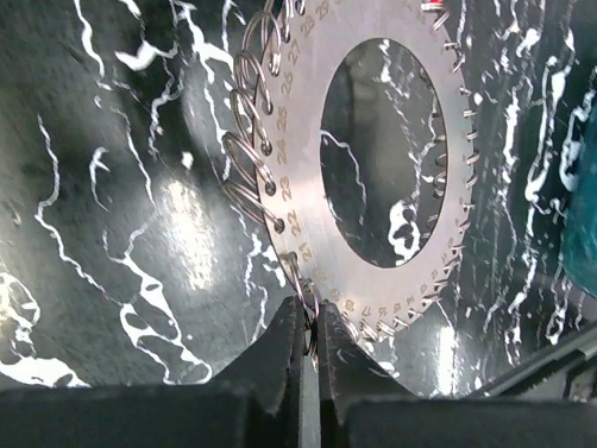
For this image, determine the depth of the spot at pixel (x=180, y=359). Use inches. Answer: It's 10.0 in away.
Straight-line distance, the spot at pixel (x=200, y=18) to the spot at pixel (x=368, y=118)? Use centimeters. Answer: Estimated: 10.3 cm.
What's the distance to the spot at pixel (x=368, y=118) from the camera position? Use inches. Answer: Around 10.3 in.
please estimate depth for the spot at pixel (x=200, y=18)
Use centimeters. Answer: Estimated at 20.5 cm.
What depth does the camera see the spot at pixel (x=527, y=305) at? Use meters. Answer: Maybe 0.399 m.
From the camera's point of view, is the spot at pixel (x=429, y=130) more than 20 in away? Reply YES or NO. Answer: NO.
